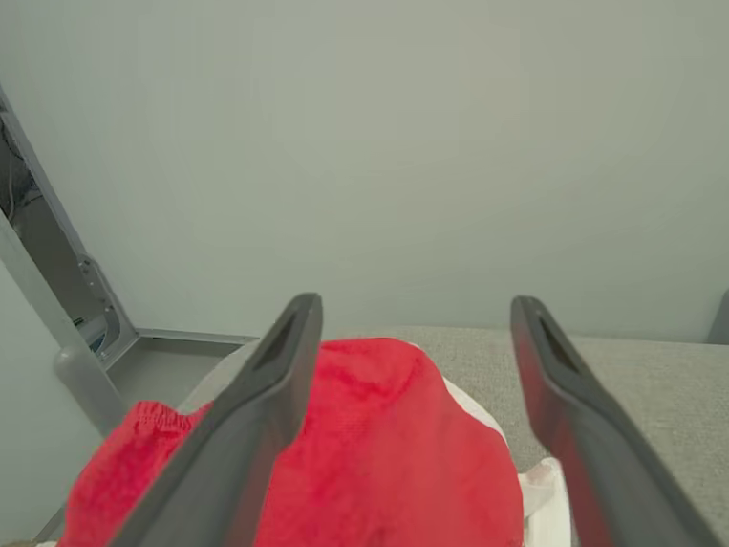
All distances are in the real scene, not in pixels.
Question: Give me the direct distance from the spot at 184,281 to the spot at 463,79. A rough figure will do.
Answer: 52 centimetres

Question: Quick one: depth of the spot at 184,281? A rough figure will do.
Answer: 75 centimetres

Question: Range to the spot at 627,389? A rough figure will do.
Answer: 28 centimetres

Question: Need the closer of the spot at 318,277 and the spot at 463,79 to the camera.
Answer: The spot at 463,79

Question: Where along the depth axis is the spot at 237,545, counting from the camera? A rough figure will do.
Answer: 7 centimetres

Question: Estimate how far from the lens the spot at 276,84 is. A rough figure will do.
Answer: 54 centimetres

Question: Work out how far the spot at 397,116 is from the camera's viewpoint. A rough figure will do.
Answer: 52 centimetres

